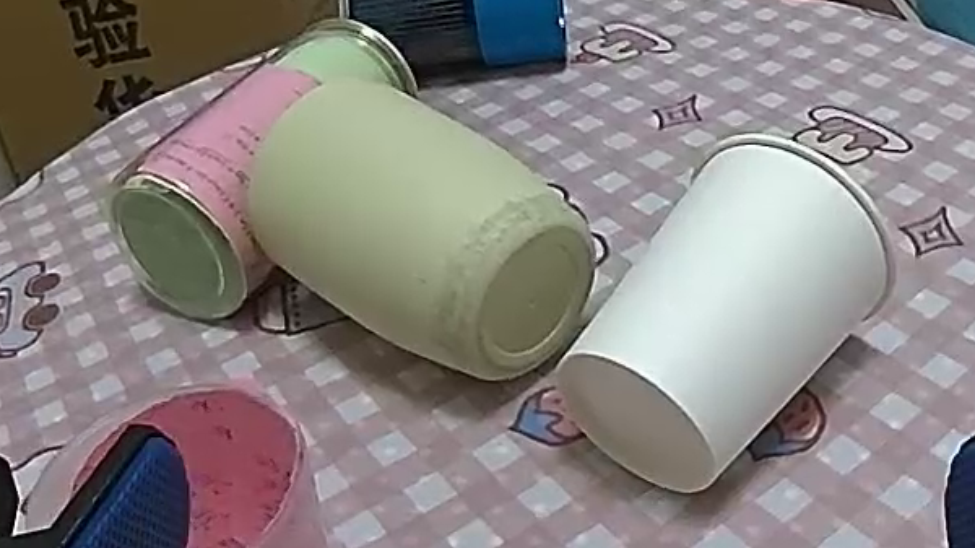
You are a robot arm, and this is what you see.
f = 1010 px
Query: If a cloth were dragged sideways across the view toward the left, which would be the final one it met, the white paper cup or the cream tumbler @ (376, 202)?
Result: the cream tumbler
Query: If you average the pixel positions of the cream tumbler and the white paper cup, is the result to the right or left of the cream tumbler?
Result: right
